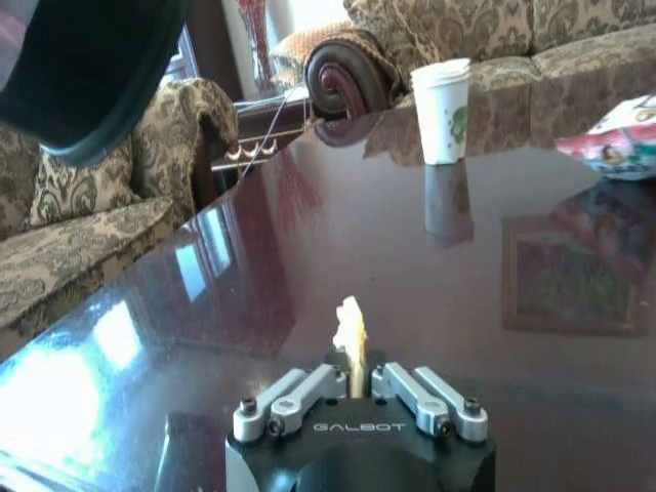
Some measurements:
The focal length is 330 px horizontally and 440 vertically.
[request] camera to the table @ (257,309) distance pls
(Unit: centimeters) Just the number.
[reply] 28.8
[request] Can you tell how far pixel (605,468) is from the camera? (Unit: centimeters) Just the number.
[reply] 13.6
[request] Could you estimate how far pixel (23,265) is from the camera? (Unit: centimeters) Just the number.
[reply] 73.9
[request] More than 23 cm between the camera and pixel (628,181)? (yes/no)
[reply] yes
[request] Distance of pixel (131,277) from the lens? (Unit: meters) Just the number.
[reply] 0.401
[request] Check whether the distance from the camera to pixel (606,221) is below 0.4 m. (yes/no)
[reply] yes
